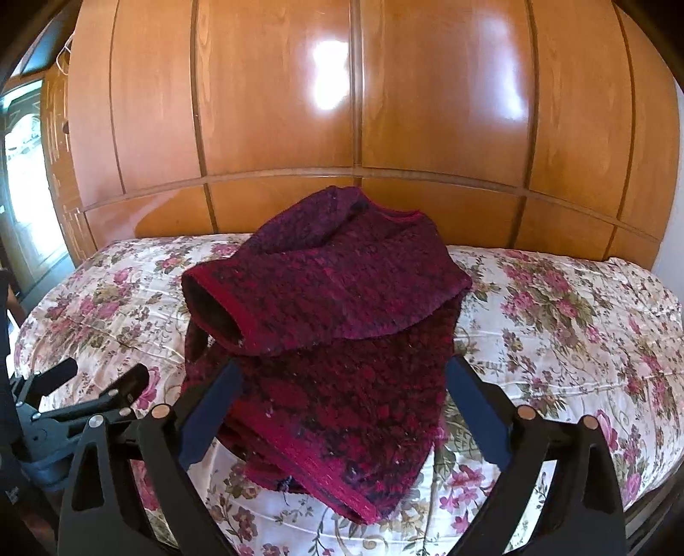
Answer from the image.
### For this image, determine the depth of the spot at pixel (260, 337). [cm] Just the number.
15.0

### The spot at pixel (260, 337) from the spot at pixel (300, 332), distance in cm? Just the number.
3.7

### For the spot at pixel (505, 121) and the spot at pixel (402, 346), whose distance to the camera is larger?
spot at pixel (505, 121)

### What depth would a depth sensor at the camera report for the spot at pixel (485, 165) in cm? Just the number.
46.2

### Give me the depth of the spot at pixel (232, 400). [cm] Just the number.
9.6

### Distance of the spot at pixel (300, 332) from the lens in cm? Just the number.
18.1

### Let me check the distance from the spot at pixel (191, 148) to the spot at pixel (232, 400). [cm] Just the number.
67.9

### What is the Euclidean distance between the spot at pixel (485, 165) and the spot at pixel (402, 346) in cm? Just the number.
44.8

